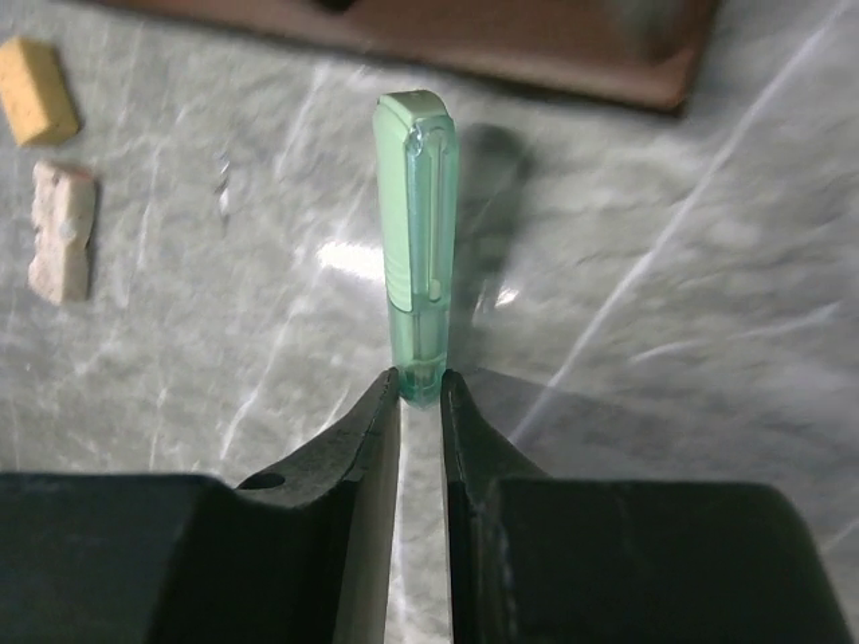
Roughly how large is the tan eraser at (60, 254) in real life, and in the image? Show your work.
Physical size ≈ 5.5 cm
Endpoints: (58, 304), (65, 166)
Size in the image = sqrt((65 - 58)^2 + (304 - 166)^2) = 138 px
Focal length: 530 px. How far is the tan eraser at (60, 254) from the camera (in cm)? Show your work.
Depth = focal length * physical size / size in the image = 530 * 5.5 / 138 = 21.1 cm
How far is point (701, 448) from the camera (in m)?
0.134
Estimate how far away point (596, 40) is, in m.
0.110
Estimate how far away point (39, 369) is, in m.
0.251
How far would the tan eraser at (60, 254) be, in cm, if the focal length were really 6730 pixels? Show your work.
Depth = focal length * physical size / size in the image = 6730 * 5.5 / 138 = 268.2 cm
